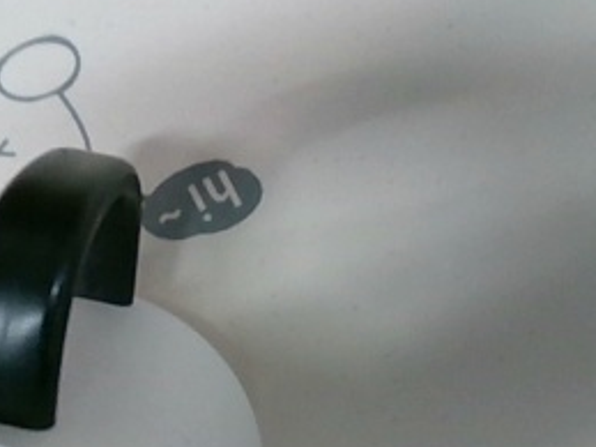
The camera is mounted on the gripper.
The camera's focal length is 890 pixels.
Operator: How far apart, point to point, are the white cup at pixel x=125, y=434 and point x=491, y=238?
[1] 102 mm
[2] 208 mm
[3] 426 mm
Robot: [1]
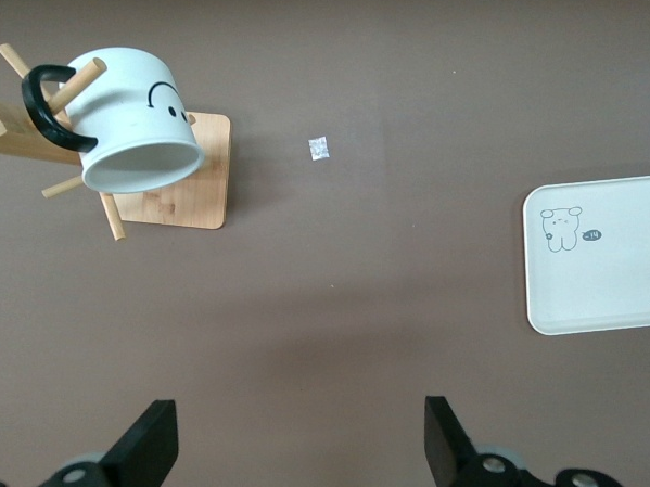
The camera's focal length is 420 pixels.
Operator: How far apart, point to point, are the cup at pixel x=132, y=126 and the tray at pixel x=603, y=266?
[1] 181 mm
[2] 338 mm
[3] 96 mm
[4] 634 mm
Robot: [4]
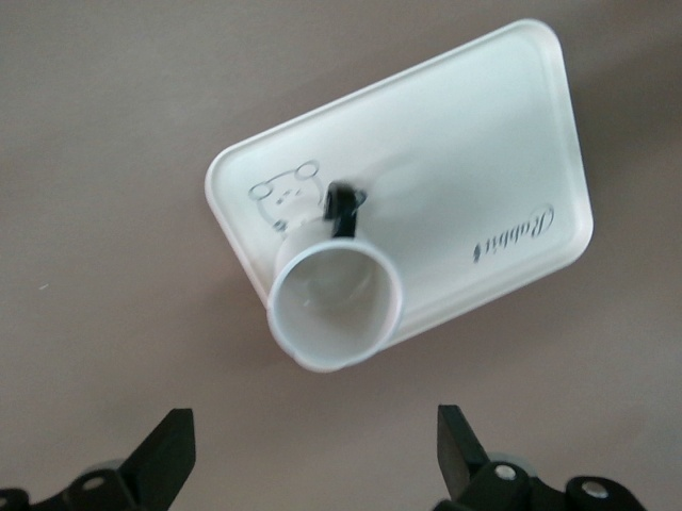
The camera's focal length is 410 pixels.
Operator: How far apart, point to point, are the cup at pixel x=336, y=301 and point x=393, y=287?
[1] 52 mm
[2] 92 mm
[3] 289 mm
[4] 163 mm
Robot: [2]
